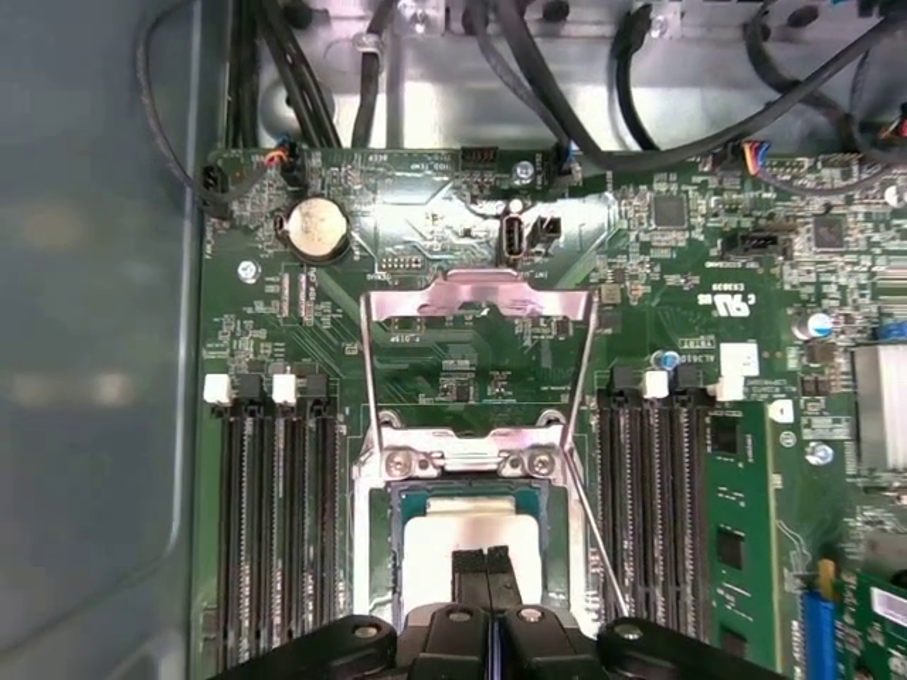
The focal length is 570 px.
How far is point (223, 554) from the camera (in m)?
0.180
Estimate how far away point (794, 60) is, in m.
0.221
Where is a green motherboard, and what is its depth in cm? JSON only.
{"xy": [734, 289], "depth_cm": 19.6}
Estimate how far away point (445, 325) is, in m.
0.192
